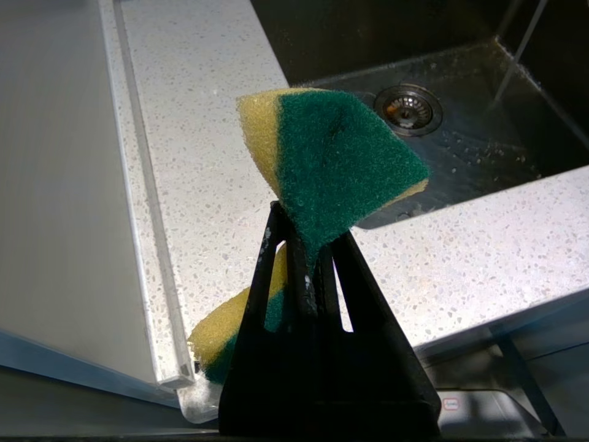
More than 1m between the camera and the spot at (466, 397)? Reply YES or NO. NO
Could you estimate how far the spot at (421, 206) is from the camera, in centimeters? 57.9cm
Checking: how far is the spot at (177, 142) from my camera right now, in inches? 13.4in
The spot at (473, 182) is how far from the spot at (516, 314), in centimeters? 32.7cm
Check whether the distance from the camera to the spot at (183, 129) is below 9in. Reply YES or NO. NO
